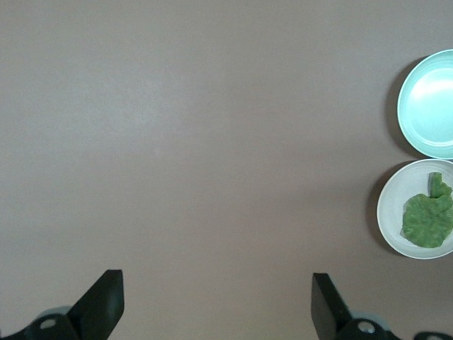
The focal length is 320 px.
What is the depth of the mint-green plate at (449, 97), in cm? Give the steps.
Physical size ~ 19.7 cm
Edge pixels: (448, 50), (448, 158)
Size in pixels = 158 - 50 = 108 px
Depth = focal length * physical size / size in pixels = 320 * 19.7 / 108 = 58.4 cm
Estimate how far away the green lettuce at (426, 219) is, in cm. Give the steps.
Physical size ~ 12.5 cm
Edge pixels: (409, 240), (452, 190)
Size in pixels = sqrt((452 - 409)**2 + (240 - 190)**2) = 66 px
Depth = focal length * physical size / size in pixels = 320 * 12.5 / 66 = 60.6 cm
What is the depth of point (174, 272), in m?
0.652
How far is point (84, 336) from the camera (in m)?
0.117
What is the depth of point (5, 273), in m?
0.653
